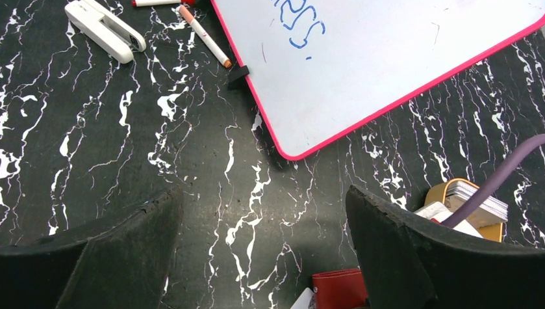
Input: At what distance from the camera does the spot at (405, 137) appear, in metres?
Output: 0.471 metres
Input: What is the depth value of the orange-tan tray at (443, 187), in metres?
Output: 0.405 metres
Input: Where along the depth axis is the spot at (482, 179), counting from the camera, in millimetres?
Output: 485 millimetres
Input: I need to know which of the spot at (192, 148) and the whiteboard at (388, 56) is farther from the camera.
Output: The spot at (192, 148)
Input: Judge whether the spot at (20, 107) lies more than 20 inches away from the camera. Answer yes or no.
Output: No
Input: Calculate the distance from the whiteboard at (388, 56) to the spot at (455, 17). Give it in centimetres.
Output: 6.7 centimetres
